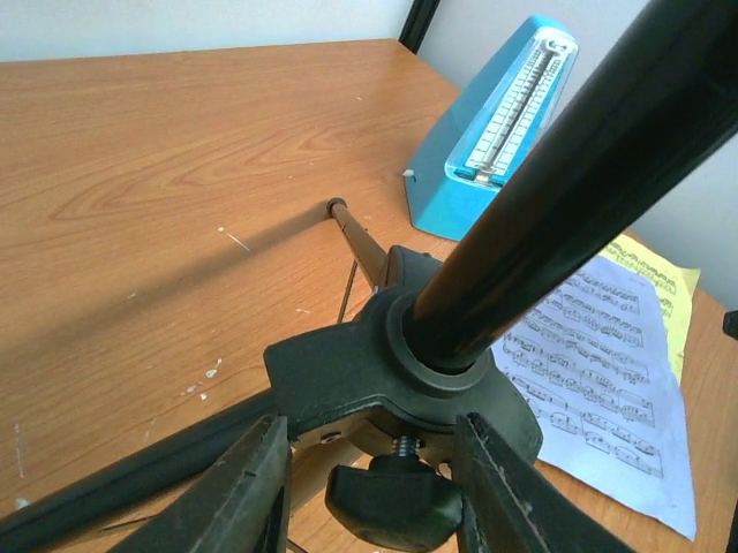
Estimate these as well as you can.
Describe the black knob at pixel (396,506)'s position with the gripper's fingertips as the reference point: three values x, y, z in cm, camera axes x right, y down, z forward.
(0.5, 0.9, -0.9)
Express the white page's location in a fingertip-centered frame whose axes match the camera (x right, y down, z forward). Units: cm.
(20.5, 3.9, 32.6)
